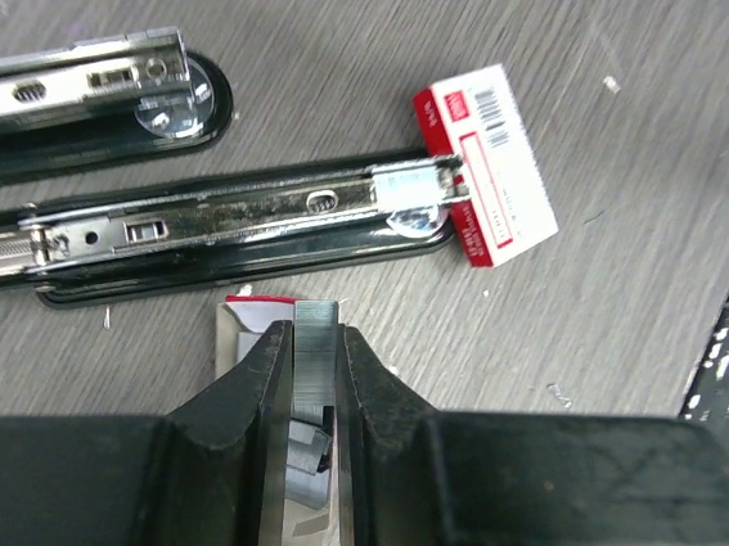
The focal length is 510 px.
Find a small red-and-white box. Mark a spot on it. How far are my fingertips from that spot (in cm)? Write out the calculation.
Where the fingertips would meet: at (310, 332), depth ≈ 14.9 cm
Small red-and-white box: at (469, 120), depth ≈ 17.8 cm
Ahead = object depth - fingertip depth = 17.8 - 14.9 = 2.9 cm
Right of the fingertips ≈ 5.6 cm
Down from the fingertips ≈ -7.2 cm
Distance = √(ahead² + right² + down²) = √(2.9² + 5.6² + (-7.2)²) = 9.6 cm
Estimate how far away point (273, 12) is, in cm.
19.1
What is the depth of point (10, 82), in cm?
14.6
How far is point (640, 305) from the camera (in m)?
0.218
